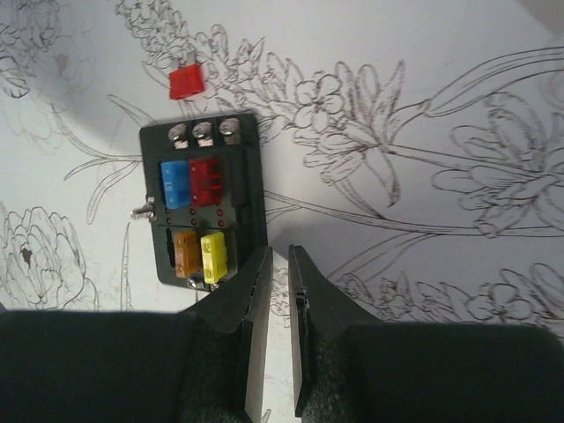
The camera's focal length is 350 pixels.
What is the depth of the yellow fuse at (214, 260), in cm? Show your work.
Real size ≈ 2.0 cm
Endpoints: (212, 233), (217, 281)
Apparent size = √((217 − 212)² + (281 − 233)²) = 48 px
Distance = focal length × real size ÷ apparent size = 350 × 2.0 ÷ 48 = 14.6 cm
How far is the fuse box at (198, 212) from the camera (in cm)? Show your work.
Real size ≈ 7.7 cm
Endpoints: (191, 121), (205, 289)
Apparent size = √((205 − 191)² + (289 − 121)²) = 169 px
Distance = focal length × real size ÷ apparent size = 350 × 7.7 ÷ 169 = 15.9 cm
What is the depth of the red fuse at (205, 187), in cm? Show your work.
Real size ≈ 1.8 cm
Endpoints: (204, 159), (207, 205)
Apparent size = √((207 − 204)² + (205 − 159)²) = 46 px
Distance = focal length × real size ÷ apparent size = 350 × 1.8 ÷ 46 = 13.7 cm
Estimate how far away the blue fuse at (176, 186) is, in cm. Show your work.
Real size ≈ 1.9 cm
Endpoints: (173, 161), (179, 207)
Apparent size = √((179 − 173)² + (207 − 161)²) = 46 px
Distance = focal length × real size ÷ apparent size = 350 × 1.9 ÷ 46 = 14.5 cm
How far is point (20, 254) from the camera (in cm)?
27.3
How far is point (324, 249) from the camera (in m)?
0.147
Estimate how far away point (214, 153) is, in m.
0.141
